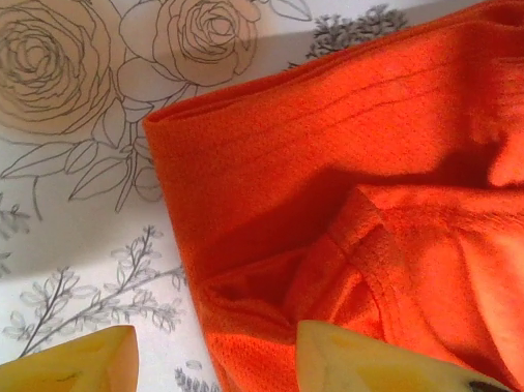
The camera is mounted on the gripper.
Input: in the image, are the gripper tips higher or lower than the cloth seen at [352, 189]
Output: Lower.
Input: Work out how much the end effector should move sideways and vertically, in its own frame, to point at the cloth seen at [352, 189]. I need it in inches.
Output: Right: 1.5 inches, up: 0.9 inches.
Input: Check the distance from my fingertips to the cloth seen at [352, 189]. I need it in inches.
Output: 2.2 inches.
